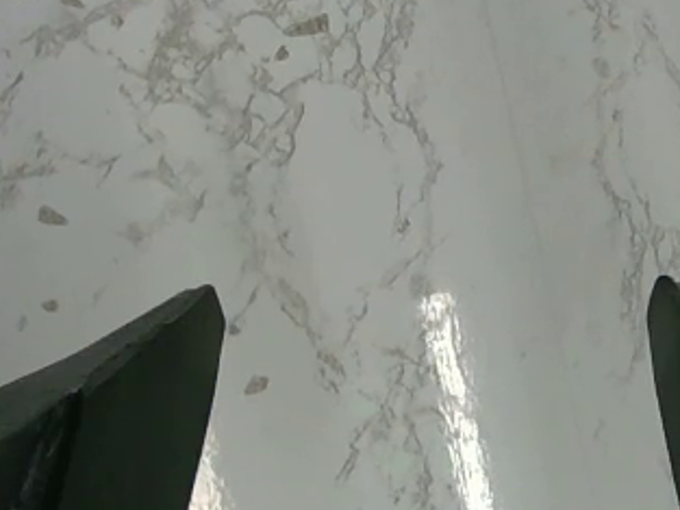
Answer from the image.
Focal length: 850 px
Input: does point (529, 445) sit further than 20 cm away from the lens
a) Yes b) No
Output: a)
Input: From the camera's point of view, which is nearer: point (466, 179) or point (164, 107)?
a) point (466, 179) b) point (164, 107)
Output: b)
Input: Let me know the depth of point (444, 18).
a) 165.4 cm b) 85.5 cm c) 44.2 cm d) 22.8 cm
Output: c)
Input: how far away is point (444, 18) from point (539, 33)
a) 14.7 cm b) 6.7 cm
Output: b)
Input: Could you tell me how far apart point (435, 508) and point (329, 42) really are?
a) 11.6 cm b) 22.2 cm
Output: b)
